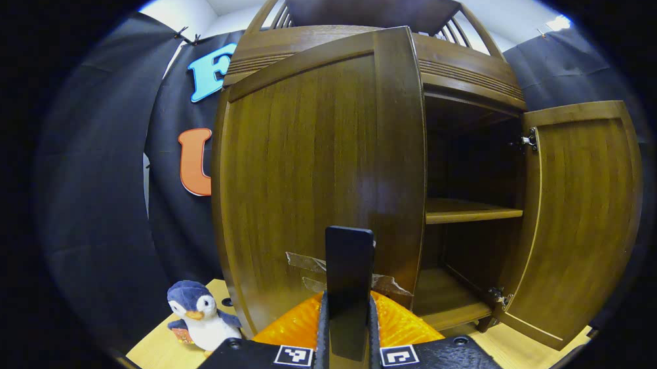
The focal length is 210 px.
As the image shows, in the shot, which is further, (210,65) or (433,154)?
(210,65)

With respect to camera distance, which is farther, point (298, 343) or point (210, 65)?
point (210, 65)

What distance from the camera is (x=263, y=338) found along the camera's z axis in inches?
2.78

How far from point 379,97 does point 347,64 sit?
5.0 centimetres

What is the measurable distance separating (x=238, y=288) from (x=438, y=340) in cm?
30.2

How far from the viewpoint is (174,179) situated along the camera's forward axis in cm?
67.0

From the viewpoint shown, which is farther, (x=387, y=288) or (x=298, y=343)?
(x=387, y=288)

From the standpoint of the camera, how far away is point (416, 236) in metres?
0.124

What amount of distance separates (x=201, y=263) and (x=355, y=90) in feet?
2.924

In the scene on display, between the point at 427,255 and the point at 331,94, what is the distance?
0.634 metres

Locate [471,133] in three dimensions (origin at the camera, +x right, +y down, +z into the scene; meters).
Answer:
(0.369, -0.164, 0.447)

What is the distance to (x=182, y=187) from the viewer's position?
0.677 meters

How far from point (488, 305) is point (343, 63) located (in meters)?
0.568

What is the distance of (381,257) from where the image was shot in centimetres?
14.1

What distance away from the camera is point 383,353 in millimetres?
53

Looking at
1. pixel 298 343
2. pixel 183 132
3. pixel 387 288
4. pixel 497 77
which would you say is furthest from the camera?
pixel 183 132

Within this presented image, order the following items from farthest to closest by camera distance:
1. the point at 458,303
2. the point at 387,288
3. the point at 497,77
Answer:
the point at 458,303, the point at 497,77, the point at 387,288

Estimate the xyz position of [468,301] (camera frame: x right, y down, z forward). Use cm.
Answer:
(32.7, 31.3, 34.0)

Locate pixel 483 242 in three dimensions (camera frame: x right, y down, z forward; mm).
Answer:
(366, 149, 380)

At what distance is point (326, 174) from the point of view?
0.162 meters

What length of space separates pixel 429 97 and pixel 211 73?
88.2cm

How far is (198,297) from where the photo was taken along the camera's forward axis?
0.270 m

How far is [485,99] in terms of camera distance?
0.822ft
